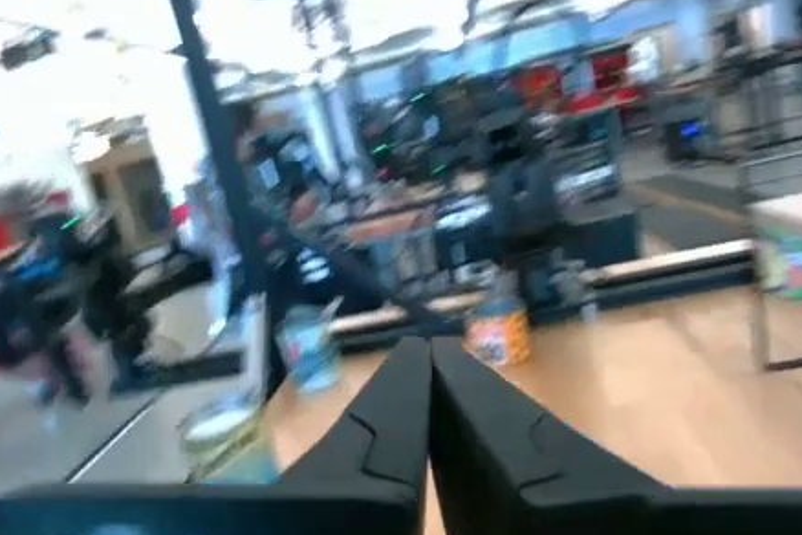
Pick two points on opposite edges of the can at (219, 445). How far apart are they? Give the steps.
Actual size ~ 6.3 cm
Edges: (183, 453), (267, 435)
Size in the image = sqrt((267 - 183)**2 + (453 - 435)**2) = 86 px
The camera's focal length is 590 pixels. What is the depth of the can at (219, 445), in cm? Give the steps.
Depth = focal length * actual size / size in the image = 590 * 6.3 / 86 = 43.2 cm
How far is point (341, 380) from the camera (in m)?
0.741
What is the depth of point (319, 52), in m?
3.830
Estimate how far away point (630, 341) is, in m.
0.639
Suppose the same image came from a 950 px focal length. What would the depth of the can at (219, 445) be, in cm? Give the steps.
Depth = focal length * actual size / size in the image = 950 * 6.3 / 86 = 69.6 cm
